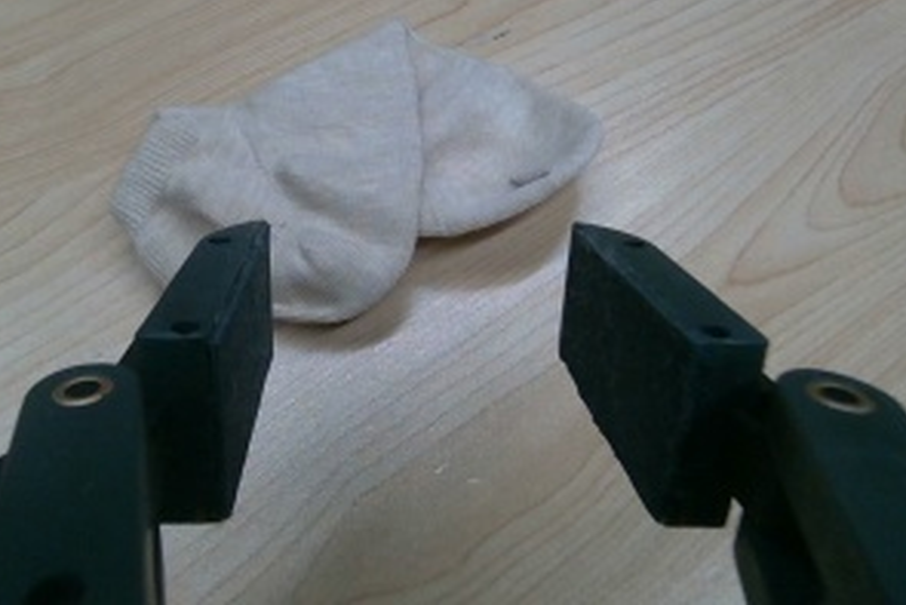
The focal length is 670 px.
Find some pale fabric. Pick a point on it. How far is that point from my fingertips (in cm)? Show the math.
Where the fingertips would meet: pixel (413, 281), depth ≈ 11.4 cm
Pale fabric: pixel (394, 145), depth ≈ 17.7 cm
Forward = object depth - fingertip depth = 17.7 - 11.4 = 6.3 cm
Right of the fingertips ≈ 0.0 cm
Down from the fingertips ≈ -3.2 cm
Straight-line distance = √(forward² + right² + down²) = √(6.3² + 0.0² + (-3.2)²) = 7.1 cm
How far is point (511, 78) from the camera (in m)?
0.201
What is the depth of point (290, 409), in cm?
15.3
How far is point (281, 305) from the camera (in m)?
0.160
